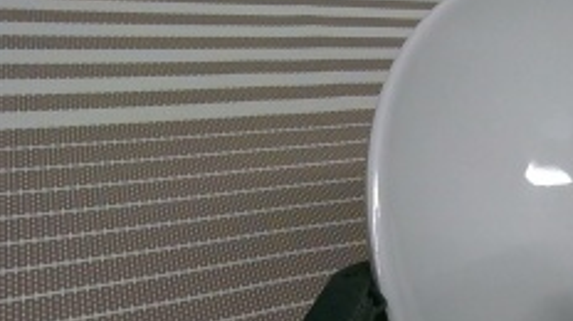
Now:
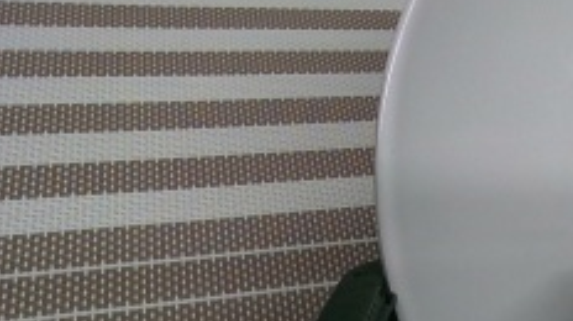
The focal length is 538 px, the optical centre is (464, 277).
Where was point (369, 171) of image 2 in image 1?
[167, 103]
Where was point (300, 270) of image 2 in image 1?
[113, 154]
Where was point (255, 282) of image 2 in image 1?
[80, 160]
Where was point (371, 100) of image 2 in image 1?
[172, 64]
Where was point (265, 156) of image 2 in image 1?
[91, 94]
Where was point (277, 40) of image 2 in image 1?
[104, 30]
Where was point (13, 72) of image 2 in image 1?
out of view
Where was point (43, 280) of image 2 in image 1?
out of view
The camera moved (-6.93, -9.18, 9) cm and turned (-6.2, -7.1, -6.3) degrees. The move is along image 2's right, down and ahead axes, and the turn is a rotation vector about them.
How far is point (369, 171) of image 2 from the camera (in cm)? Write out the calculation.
Same point in image 1: (167, 103)
Lens distortion: small
Without the rotation = (167, 103) rotated by (6.2, 7.1, 6.3) degrees = (261, 20)
Parallax in y = 20 - 171 = -151 px
Pixels from centre = 20 - 277 = -257 px
Depth = (focal length * move down - pixels from centre * move ahead) / parallax = (538 * (-9.18) - (-257) * 9) / (-151) = (-4938.84 - (-2313)) / (-151) = -2625.84 / (-151) = 17.4 cm
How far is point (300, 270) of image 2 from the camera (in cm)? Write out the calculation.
Same point in image 1: (113, 154)
Lens distortion: small
Without the rotation = (113, 154) rotated by (6.2, 7.1, 6.3) degrees = (209, 68)
Parallax in y = 68 - 270 = -202 px
Pixels from centre = 68 - 277 = -209 px
Depth = (focal length * move down - pixels from centre * move ahead) / parallax = (538 * (-9.18) - (-209) * 9) / (-202) = (-4938.84 - (-1881)) / (-202) = -3057.84 / (-202) = 15.1 cm
